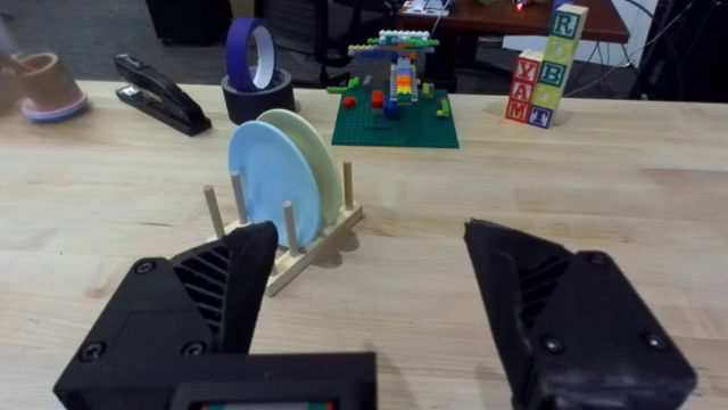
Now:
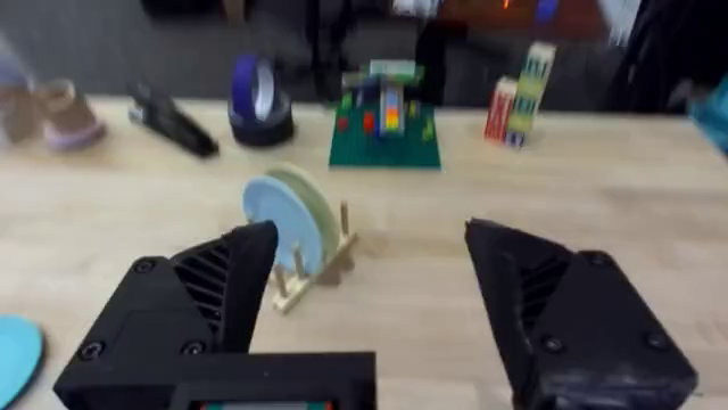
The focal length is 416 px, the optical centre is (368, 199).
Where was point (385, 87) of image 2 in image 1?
[396, 55]
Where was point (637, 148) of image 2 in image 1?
[679, 129]
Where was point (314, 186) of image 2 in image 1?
[311, 135]
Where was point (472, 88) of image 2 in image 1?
hidden
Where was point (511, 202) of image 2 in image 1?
[540, 180]
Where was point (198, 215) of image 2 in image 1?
[181, 189]
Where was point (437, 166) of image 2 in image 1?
[454, 144]
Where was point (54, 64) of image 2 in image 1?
hidden
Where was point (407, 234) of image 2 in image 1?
[421, 211]
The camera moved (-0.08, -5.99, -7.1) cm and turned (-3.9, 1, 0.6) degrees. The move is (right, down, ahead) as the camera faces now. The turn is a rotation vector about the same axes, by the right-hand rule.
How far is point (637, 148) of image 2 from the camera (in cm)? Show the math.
Same point in image 1: (679, 129)
Lens distortion: small
With the camera's turn undone = (679, 129) rotated by (3.9, -1, -0.6) degrees = (671, 97)
Parallax in y = 97 - 148 = -51 px
Pixels from centre = 97 - 199 = -102 px
Depth = (focal length * move down - pixels from centre * move ahead) / parallax = (416 * (-5.99) - (-102) * (-7.1)) / (-51) = (-2491.84 - 724.2) / (-51) = -3216.04 / (-51) = 63.1 cm
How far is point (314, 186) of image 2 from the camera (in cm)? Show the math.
Same point in image 1: (311, 135)
Lens distortion: small
With the camera's turn undone = (311, 135) rotated by (3.9, -1, -0.6) degrees = (302, 106)
Parallax in y = 106 - 186 = -80 px
Pixels from centre = 106 - 199 = -93 px
Depth = (focal length * move down - pixels from centre * move ahead) / parallax = (416 * (-5.99) - (-93) * (-7.1)) / (-80) = (-2491.84 - 660.3) / (-80) = -3152.14 / (-80) = 39.4 cm
